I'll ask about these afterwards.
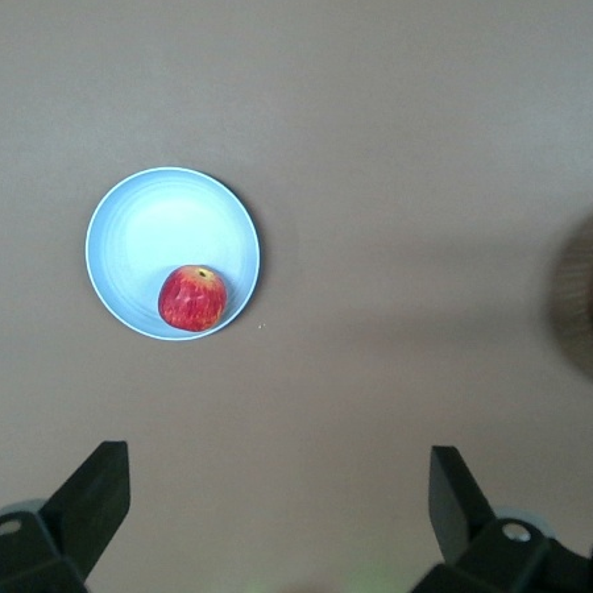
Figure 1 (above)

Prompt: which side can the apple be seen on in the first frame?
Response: Left

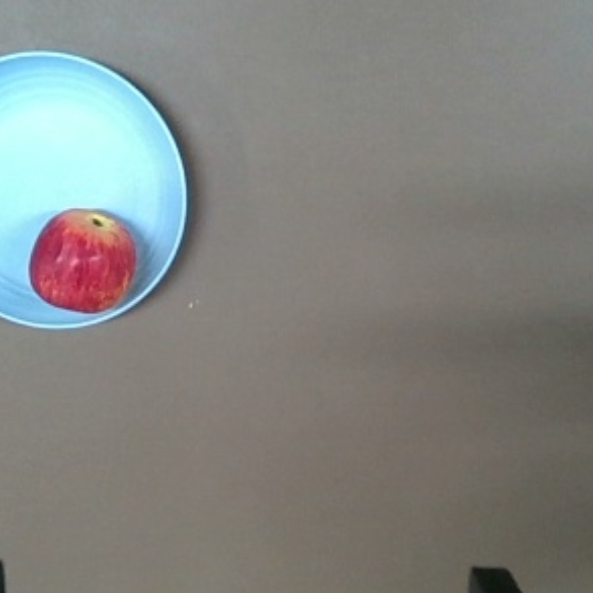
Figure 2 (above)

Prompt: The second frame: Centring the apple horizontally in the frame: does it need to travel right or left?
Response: Right

